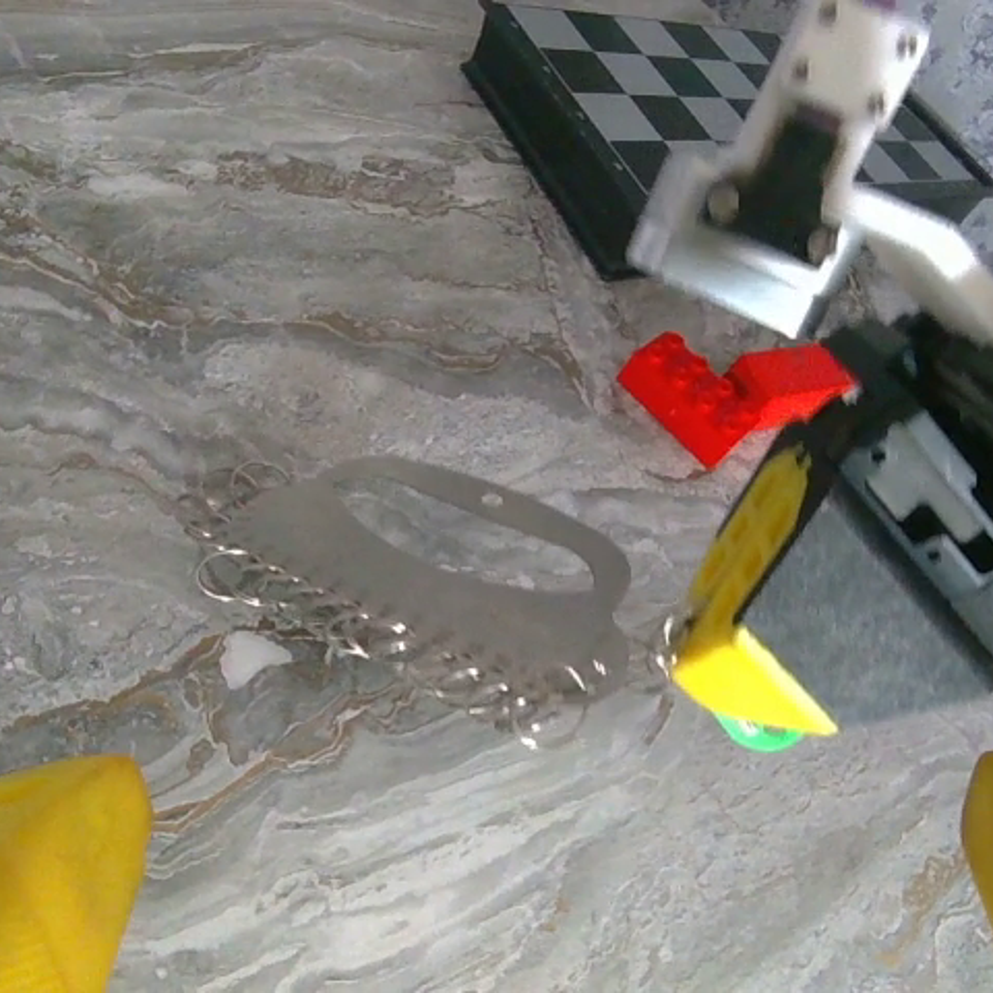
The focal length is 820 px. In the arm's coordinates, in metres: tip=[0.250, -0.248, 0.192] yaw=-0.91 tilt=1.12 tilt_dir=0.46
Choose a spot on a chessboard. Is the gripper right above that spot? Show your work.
Chessboard: pixel (594, 94)
Going straight down, the gripper lands at: (327, 968)
Error right in the picture ≈ 0.072 m
Error up in the picture ≈ 0.417 m
Picture right, in the arm's axes = (cos(yaw), sin(yaw)) = (cos(-0.91), sin(-0.91)) = (0.614, -0.790)
Picture up, in the arm's axes = (-sin(yaw), cos(yaw)) = (0.790, 0.614)
Move = error right × picture right + error up × picture up = 0.072 × (0.614, -0.790) + 0.417 × (0.790, 0.614) = (0.374, 0.199) m
New position = tip + move = (0.250, -0.248) + (0.374, 0.199) = (0.624, -0.049) m
Length of the move = √(0.374² + 0.199²) = 0.424 m
Lined up (within 0.02 m)? 0.424 ≥ 0.02, so no
